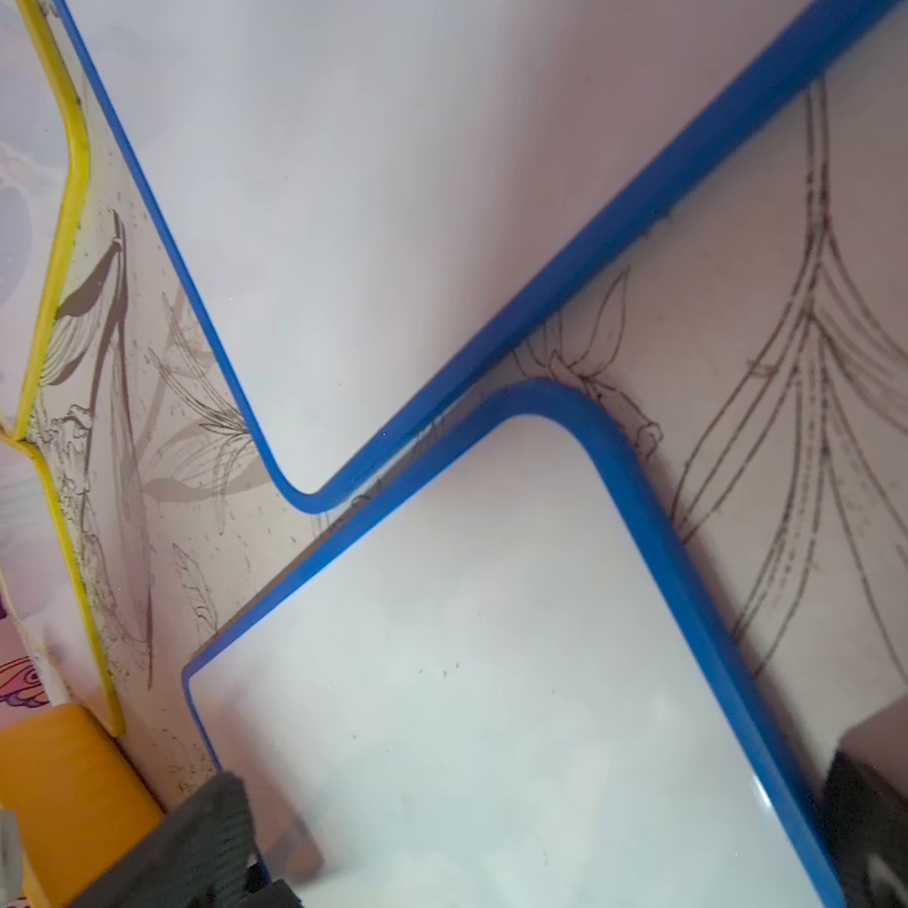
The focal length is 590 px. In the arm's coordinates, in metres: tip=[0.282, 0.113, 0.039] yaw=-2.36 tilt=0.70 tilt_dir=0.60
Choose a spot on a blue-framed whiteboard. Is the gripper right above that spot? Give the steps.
Blue-framed whiteboard: at (402, 136)
Where the gripper would land: (642, 699)
Offset right in the image: about -0.061 m
Offset up in the image: about 0.099 m
Image right, in the arm's axes = (cos(yaw), sin(yaw)) = (cos(-2.36), sin(-2.36)) = (-0.710, -0.704)
Image up, in the arm's axes = (-sin(yaw), cos(yaw)) = (0.704, -0.710)
Move = offset right * image right + offset up * image up = -0.061 * (-0.710, -0.704) + 0.099 * (0.704, -0.710) = (0.113, -0.027) m
Goal = tip + move = (0.282, 0.113) + (0.113, -0.027) = (0.395, 0.086) m
Distance to move = sqrt(0.113^2 + (-0.027)^2) = 0.116 m
Lined up (within 0.02 m)? 0.116 >= 0.02, so no
